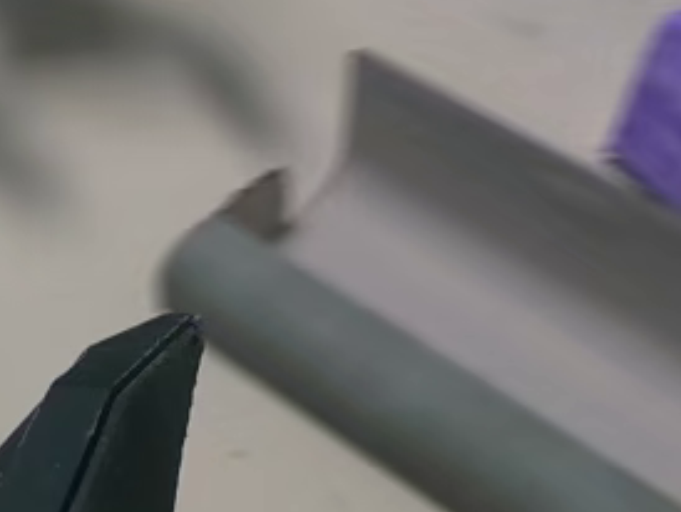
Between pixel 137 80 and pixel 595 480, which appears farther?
pixel 137 80

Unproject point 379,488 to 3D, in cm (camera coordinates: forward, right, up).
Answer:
(23.9, 1.0, -5.7)

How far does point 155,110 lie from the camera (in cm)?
33.8

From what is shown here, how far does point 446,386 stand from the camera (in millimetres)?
233

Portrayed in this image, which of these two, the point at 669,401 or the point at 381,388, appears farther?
the point at 669,401

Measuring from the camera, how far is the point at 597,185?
10.40 inches

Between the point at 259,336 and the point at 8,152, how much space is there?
4.49 inches

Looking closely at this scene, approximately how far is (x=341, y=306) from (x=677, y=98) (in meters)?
0.152

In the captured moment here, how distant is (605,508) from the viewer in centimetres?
21.5

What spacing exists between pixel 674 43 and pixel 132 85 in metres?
0.185

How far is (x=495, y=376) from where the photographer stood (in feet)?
0.898

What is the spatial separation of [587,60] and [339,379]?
0.238 meters

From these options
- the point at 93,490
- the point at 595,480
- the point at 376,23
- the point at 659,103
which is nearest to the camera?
the point at 93,490

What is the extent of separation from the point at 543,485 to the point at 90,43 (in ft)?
0.775

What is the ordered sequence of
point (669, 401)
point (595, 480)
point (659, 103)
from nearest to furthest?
point (595, 480) → point (669, 401) → point (659, 103)

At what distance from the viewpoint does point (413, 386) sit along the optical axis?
23.3cm

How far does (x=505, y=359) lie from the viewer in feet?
0.917

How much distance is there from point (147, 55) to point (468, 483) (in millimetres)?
209

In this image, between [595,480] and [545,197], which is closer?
[595,480]

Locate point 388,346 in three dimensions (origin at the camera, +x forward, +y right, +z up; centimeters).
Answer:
(24.0, 1.2, -2.2)

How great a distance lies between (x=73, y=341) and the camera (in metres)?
0.256

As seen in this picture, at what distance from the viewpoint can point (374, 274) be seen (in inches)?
11.65

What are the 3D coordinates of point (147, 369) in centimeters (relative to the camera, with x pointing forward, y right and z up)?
(10.5, -2.1, -1.2)
